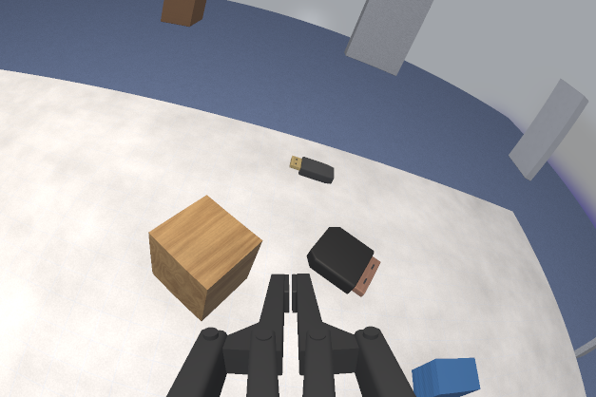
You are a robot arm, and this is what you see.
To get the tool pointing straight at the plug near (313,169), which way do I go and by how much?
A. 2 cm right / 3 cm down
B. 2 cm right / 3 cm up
B. 2 cm right / 3 cm up
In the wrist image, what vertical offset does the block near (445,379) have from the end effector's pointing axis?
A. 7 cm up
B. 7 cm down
B. 7 cm down
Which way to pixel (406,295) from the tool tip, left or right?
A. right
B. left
A. right
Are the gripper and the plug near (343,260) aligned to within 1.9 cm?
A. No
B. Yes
A. No
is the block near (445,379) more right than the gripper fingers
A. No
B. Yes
B. Yes
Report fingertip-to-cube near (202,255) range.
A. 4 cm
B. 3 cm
A. 4 cm
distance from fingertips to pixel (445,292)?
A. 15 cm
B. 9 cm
A. 15 cm
